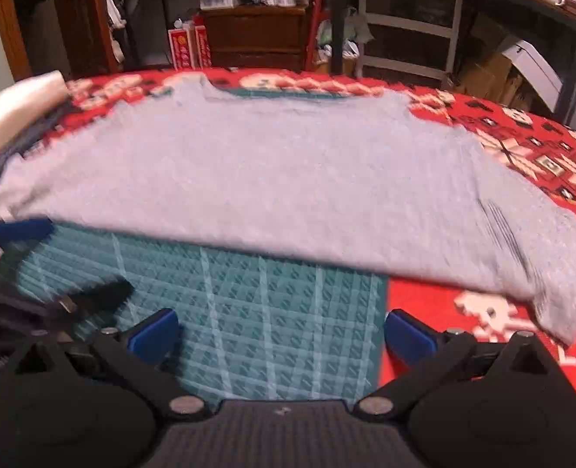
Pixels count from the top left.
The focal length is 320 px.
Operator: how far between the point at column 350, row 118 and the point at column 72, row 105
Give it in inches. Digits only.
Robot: 16.4
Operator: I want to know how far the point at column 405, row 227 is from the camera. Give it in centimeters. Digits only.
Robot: 19.9
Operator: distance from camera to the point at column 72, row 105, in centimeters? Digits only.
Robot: 39.2
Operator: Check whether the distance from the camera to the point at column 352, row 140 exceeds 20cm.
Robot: Yes
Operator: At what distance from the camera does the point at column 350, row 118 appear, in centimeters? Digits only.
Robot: 28.9
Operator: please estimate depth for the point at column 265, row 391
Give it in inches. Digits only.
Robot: 5.4
